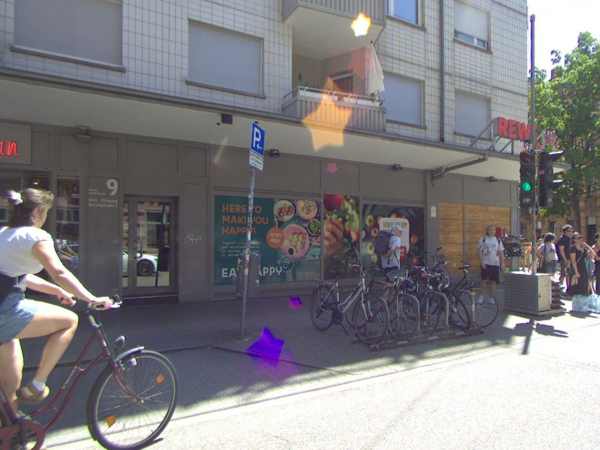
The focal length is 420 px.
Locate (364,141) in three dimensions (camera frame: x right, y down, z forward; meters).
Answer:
(1.49, -1.86, 9.60)

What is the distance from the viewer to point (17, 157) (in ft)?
25.0

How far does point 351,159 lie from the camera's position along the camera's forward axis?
444 inches

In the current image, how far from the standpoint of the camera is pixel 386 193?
11787 mm

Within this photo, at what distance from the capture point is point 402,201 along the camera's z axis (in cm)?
1209

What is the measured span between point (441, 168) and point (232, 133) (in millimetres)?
6617

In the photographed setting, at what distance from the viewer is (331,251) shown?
1083 cm

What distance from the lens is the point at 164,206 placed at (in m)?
12.0

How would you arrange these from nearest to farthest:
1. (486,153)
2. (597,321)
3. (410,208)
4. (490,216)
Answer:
(597,321), (486,153), (410,208), (490,216)

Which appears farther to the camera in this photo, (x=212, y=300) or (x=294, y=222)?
(x=294, y=222)

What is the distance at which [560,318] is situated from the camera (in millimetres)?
7819

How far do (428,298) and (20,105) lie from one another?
7.44 meters

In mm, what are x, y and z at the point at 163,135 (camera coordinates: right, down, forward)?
(-2854, -1794, 8861)

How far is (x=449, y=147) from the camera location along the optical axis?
407 inches

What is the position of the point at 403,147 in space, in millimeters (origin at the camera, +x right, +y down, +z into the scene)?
(2549, -1828, 10214)

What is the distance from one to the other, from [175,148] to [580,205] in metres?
42.2

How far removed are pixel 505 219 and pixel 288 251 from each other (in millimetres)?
8603

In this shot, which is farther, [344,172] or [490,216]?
[490,216]

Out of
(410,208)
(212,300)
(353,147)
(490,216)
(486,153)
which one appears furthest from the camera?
(490,216)

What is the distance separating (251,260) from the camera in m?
6.38

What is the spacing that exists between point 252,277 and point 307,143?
431 centimetres

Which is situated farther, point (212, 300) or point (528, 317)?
point (212, 300)

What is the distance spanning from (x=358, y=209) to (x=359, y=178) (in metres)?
0.80
